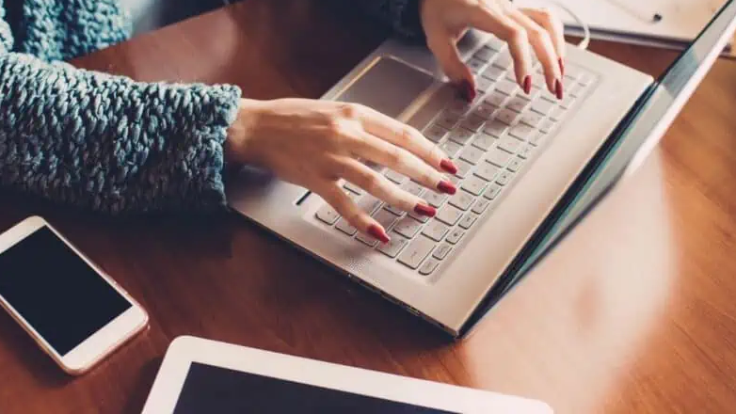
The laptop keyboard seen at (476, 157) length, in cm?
Around 24.5 centimeters.
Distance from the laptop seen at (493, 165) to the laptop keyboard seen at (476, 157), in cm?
Around 1.6 centimeters.
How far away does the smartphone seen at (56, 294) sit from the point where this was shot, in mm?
Around 886 millimeters.
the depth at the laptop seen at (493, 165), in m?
Around 0.995 meters.
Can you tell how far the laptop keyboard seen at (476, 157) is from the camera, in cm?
Around 100.1 centimeters.
